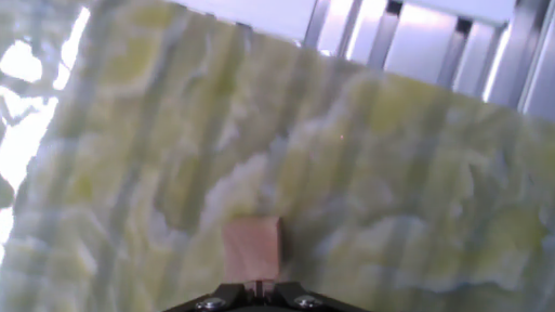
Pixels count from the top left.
Please tell me the depth of pixel (x=41, y=218) as seen from the camera. Measure in cm.
29.1 centimeters

Depth of pixel (x=9, y=55) from the viewer (cm)?
29.0 centimeters

the depth at pixel (x=22, y=85) (cm)?
29.0 centimeters

Estimate how far pixel (x=362, y=254) lies from pixel (x=252, y=106) in the physical scene. Measure in cm.
10.6 centimeters

Give me the depth of pixel (x=132, y=224). Measure in cm.
28.8 centimeters

What's the spatial distance between pixel (x=365, y=268) and pixel (x=41, y=218) (cm)?
19.3 centimeters

